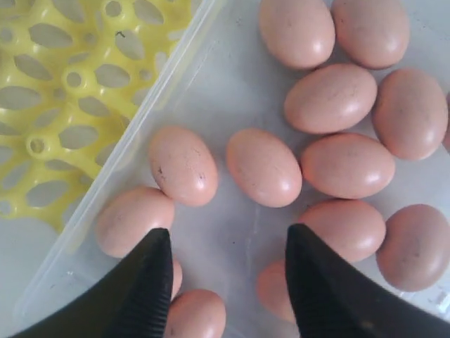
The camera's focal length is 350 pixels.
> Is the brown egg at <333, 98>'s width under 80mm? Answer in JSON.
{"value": true}
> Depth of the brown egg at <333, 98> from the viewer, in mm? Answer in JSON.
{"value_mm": 215}
